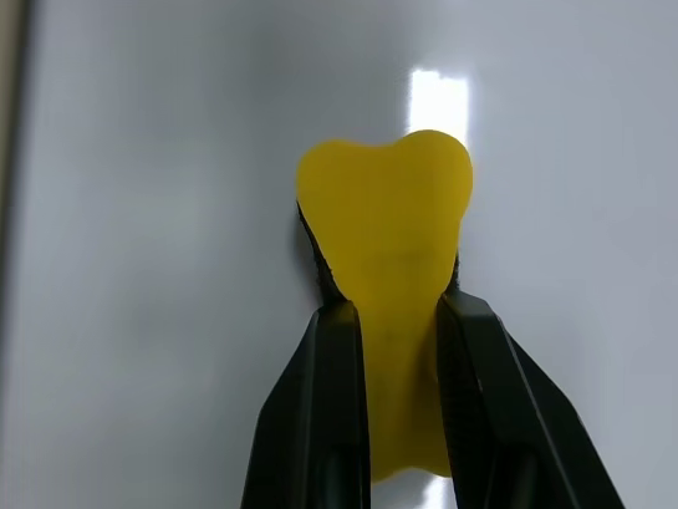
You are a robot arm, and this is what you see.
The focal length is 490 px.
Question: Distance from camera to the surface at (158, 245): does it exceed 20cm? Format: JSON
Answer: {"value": false}

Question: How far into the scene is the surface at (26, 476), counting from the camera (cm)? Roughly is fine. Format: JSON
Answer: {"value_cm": 12}

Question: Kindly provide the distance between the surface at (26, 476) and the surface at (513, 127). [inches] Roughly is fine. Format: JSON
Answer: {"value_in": 6}

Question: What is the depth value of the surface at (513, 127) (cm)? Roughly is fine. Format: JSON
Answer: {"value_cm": 13}

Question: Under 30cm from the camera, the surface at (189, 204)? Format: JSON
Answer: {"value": true}

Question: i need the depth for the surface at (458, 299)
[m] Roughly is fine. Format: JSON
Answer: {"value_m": 0.09}

